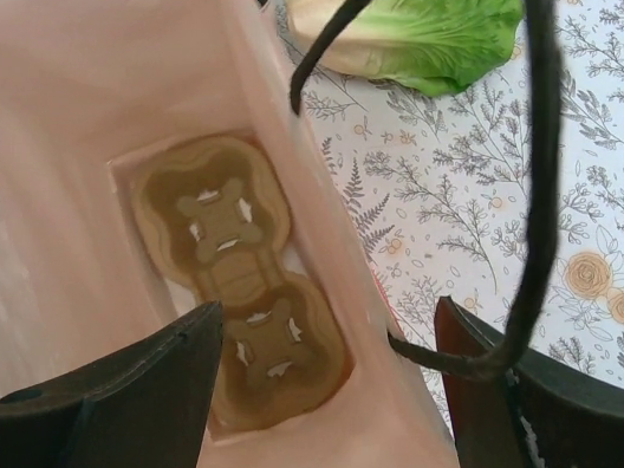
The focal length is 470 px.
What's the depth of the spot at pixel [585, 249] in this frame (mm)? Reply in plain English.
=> That's 379 mm.
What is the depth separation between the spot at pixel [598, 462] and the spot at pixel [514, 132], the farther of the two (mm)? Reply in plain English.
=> 344 mm.
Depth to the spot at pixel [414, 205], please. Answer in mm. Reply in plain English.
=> That's 397 mm.
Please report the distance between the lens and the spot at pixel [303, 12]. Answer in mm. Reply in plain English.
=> About 358 mm.
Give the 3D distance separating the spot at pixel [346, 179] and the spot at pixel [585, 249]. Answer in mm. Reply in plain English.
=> Close to 211 mm.
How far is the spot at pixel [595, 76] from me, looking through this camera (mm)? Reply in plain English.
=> 403 mm from the camera.
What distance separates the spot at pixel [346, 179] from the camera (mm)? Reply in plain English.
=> Approximately 407 mm.
